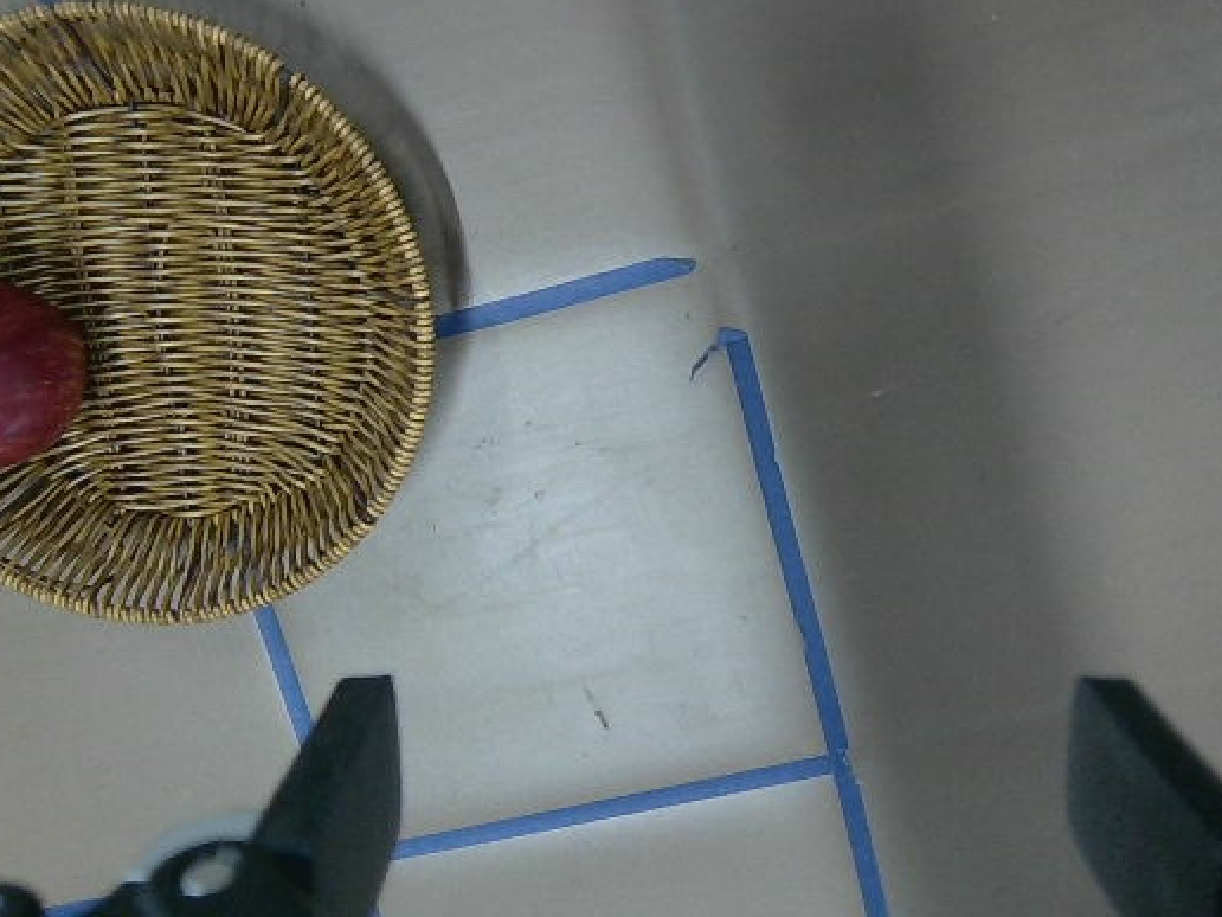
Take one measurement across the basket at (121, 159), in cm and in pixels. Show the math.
Real size ≈ 25.0 cm
Edge pixels: (144, 8), (144, 619)
Size in pixels = 619 - 8 = 611 px
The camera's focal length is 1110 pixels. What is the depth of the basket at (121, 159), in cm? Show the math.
Depth = focal length · real size / size in pixels = 1110 · 25.0 / 611 = 45.4 cm
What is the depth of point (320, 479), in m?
0.477
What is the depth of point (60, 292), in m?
0.473
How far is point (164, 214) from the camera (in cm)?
46.4
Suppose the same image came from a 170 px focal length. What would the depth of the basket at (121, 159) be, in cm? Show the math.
Depth = focal length · real size / size in pixels = 170 · 25.0 / 611 = 7.0 cm
